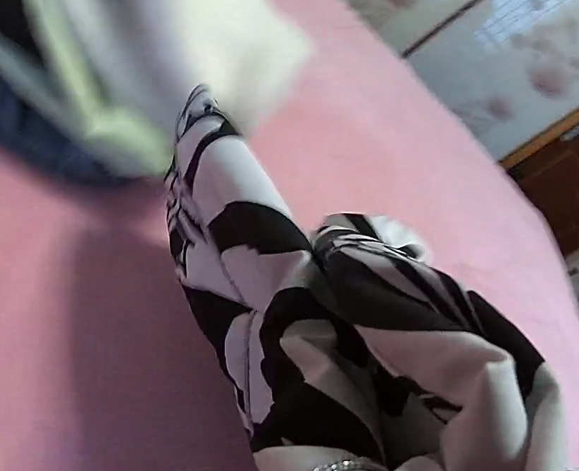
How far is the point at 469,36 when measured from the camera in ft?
5.779

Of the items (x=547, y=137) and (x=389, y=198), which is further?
(x=547, y=137)

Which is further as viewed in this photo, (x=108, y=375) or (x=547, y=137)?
(x=547, y=137)

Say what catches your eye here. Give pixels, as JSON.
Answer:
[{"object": "bed", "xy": [8, 321]}]

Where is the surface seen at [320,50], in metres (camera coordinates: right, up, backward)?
(0.036, 0.295, -0.654)

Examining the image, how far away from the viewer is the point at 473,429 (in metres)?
0.062

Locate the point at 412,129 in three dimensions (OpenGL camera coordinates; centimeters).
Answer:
(20.8, 19.0, -73.6)

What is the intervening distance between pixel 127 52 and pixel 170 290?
127 millimetres

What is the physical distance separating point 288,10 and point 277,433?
2.435 ft

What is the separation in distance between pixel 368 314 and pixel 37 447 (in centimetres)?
12.3

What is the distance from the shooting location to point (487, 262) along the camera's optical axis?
0.588 meters

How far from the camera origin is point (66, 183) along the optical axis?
0.646 ft

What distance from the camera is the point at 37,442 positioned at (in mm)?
121

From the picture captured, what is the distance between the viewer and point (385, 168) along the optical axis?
0.513m

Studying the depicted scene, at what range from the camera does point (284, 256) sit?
107mm

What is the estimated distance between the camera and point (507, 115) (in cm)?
188.5

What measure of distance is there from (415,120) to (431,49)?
128.6cm

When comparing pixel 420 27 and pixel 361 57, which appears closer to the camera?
pixel 361 57
